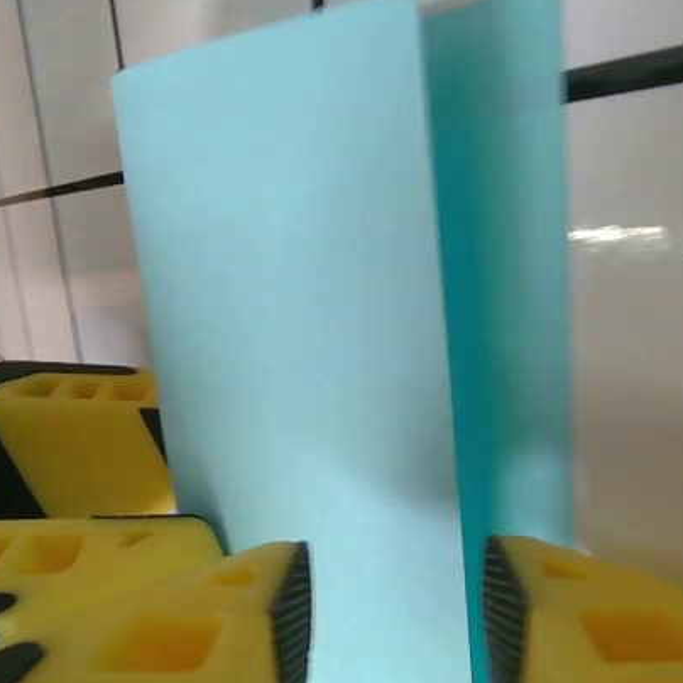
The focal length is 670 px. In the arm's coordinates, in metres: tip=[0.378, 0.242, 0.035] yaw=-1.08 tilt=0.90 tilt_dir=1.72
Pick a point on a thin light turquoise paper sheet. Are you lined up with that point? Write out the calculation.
Thin light turquoise paper sheet: at (491, 48)
Going straight down, the gripper lands at: (454, 546)
Gap right in the picture ~ 0.000 m
Gap up in the picture ~ 0.070 m
Picture right, in the arm's axes = (cos(yaw), sin(yaw)) = (cos(-1.08), sin(-1.08)) = (0.471, -0.882)
Picture up, in the arm's axes = (-sin(yaw), cos(yaw)) = (0.882, 0.471)
Move = gap right * picture right + gap up * picture up = 0.000 * (0.471, -0.882) + 0.070 * (0.882, 0.471) = (0.062, 0.033) m
Target = tip + move = (0.378, 0.242) + (0.062, 0.033) = (0.440, 0.275) m
Distance to move = sqrt(0.062**2 + 0.033**2) = 0.070 m
Lined up (within 0.02 m)? 0.070 >= 0.02, so no
